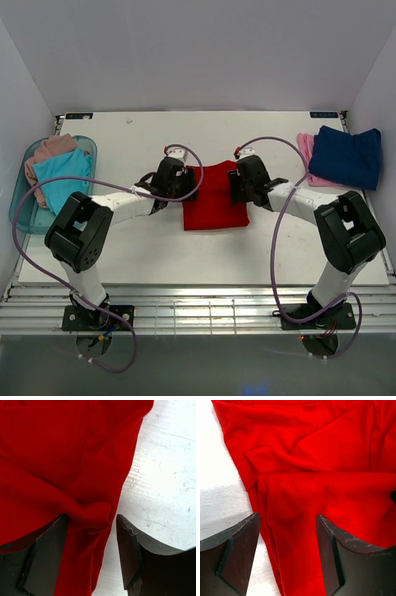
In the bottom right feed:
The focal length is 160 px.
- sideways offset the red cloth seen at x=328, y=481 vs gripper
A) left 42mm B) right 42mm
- B
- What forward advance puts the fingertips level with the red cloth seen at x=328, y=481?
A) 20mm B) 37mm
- B
